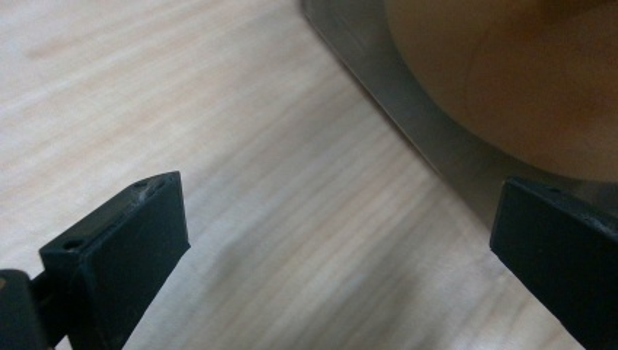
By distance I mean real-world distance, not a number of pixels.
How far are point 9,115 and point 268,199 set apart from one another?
0.117 m

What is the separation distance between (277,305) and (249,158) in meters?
0.059

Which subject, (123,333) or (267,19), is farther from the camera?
(267,19)

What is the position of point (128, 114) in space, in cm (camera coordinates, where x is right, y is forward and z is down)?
(-7.9, 13.8, -2.7)

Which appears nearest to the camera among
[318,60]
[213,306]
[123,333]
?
[123,333]

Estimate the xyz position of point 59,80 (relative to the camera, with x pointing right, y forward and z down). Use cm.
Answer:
(-11.4, 14.3, -4.3)

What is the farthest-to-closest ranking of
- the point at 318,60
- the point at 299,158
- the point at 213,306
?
the point at 318,60
the point at 299,158
the point at 213,306

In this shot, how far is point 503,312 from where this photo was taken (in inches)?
4.59

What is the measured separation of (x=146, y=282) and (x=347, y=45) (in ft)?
0.423

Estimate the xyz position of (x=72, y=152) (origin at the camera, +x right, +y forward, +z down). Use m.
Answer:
(-0.098, 0.129, -0.009)

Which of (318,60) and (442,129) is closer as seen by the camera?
(442,129)

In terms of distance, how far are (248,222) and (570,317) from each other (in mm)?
98

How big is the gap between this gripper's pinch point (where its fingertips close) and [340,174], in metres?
0.022

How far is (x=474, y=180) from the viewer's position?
0.401ft

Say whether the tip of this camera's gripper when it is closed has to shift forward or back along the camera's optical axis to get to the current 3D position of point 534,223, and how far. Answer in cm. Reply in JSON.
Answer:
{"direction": "back", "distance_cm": 3.9}

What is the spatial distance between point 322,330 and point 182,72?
0.128 metres

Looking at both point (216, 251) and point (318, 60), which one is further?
point (318, 60)

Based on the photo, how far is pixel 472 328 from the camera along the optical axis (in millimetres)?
114

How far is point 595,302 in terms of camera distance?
63 mm

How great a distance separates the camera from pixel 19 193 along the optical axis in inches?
4.77

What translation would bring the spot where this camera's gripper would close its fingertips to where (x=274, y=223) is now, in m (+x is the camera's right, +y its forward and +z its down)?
(-0.023, 0.010, 0.011)

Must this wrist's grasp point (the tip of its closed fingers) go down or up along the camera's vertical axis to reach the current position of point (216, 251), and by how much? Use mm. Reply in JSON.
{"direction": "down", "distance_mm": 21}

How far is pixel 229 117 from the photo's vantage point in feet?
0.463

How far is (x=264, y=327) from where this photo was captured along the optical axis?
0.109m

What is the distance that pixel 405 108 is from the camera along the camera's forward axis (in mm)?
137

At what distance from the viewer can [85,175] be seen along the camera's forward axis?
12.6cm
